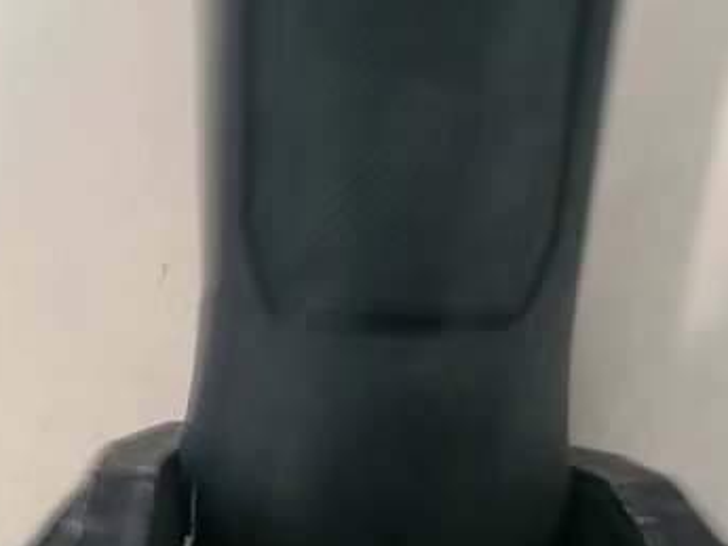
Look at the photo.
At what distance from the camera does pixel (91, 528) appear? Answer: 6.7 centimeters
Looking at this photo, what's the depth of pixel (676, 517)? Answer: 7.6 centimeters
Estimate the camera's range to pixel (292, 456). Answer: 6.9 centimeters
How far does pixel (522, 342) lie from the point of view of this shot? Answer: 6.8 centimeters
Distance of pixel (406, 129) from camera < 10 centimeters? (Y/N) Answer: Y
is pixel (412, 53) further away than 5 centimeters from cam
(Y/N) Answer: Y
